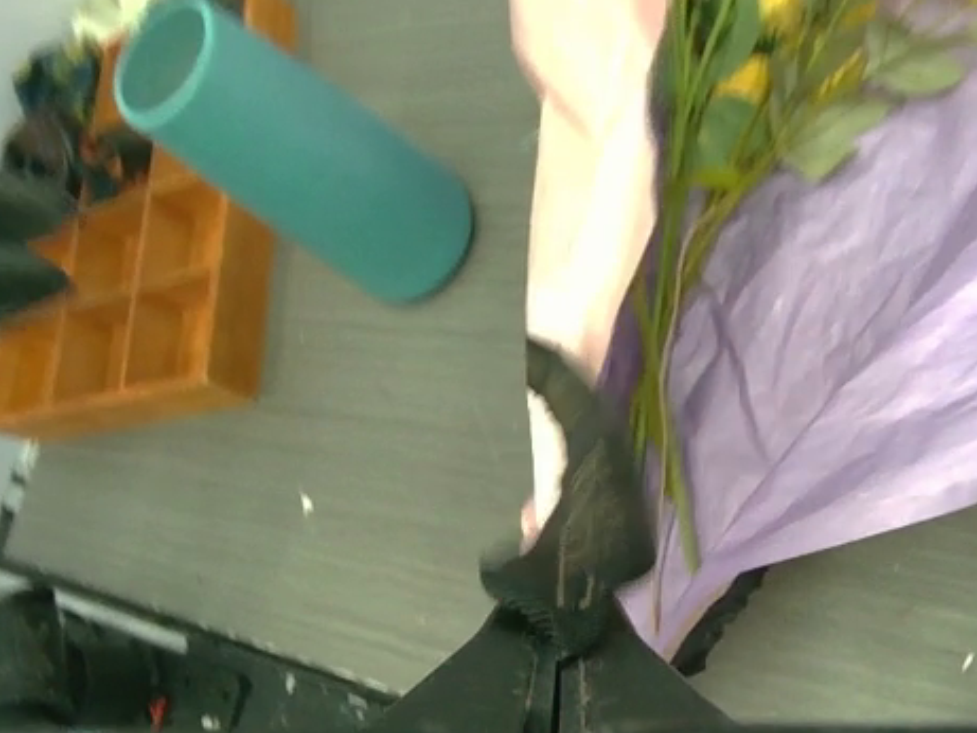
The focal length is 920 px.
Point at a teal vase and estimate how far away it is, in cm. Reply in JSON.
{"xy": [278, 138], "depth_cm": 47.3}
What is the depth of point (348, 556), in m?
0.60
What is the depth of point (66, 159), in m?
0.75
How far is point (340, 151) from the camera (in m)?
0.50
